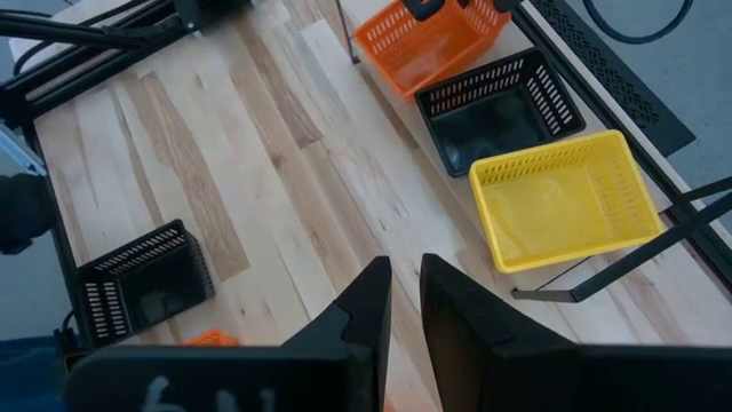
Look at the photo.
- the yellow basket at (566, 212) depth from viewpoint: 40.6 cm
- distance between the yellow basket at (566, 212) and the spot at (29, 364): 65.1 cm
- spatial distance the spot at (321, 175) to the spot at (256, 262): 14.8 cm
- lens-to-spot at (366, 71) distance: 55.1 cm
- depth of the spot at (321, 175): 52.0 cm
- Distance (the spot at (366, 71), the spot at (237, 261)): 33.1 cm
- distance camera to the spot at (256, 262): 50.0 cm
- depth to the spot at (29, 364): 43.6 cm
